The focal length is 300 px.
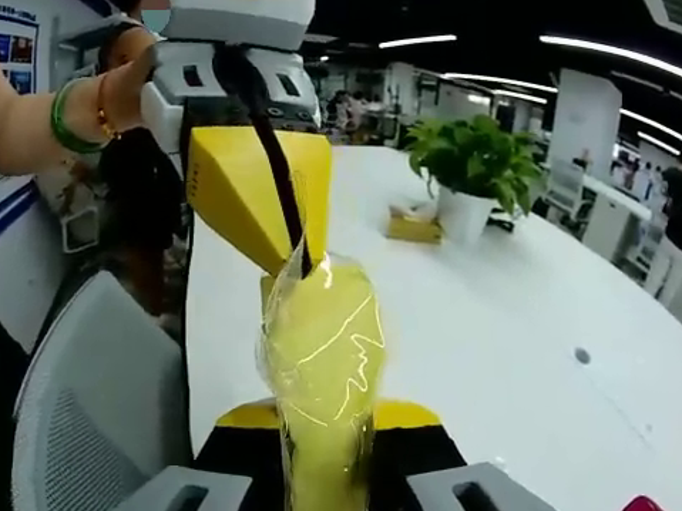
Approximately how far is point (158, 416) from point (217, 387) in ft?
0.282

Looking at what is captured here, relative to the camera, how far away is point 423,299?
513 mm

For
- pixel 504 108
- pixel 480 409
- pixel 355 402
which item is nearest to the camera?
pixel 355 402

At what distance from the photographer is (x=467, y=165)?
0.620 m

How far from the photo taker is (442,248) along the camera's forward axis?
68.9 centimetres

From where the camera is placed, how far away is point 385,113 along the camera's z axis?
5052mm

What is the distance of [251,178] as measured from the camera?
7.7cm

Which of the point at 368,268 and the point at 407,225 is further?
the point at 407,225

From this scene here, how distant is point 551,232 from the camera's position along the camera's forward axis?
2.862 feet

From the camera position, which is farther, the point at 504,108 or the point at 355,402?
the point at 504,108

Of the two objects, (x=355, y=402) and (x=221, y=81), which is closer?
(x=355, y=402)

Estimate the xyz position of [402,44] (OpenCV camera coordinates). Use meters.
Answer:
(1.151, -3.847, 4.438)

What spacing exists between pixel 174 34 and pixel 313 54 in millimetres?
5890

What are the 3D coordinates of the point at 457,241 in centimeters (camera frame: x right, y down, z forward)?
(29.2, -3.7, 71.6)

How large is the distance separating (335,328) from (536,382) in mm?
429

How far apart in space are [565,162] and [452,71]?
307.3 centimetres

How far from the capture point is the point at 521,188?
62.8 cm

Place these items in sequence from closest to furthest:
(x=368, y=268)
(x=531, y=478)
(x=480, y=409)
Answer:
(x=531, y=478), (x=480, y=409), (x=368, y=268)

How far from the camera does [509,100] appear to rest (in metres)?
4.233

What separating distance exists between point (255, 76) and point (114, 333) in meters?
0.310

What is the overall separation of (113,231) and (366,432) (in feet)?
6.464

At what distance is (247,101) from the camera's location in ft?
0.324

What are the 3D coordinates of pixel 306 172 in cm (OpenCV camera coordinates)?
(-1.0, -2.5, 8.9)
